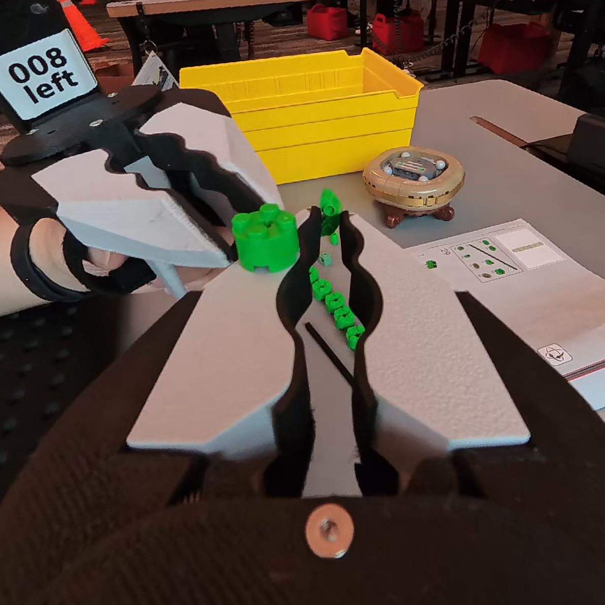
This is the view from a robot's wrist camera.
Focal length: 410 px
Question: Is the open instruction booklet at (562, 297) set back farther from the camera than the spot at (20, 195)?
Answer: yes

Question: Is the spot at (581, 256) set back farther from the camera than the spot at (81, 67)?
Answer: yes

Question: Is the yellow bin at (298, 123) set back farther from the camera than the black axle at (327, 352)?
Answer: yes

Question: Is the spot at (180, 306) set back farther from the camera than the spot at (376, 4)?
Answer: no

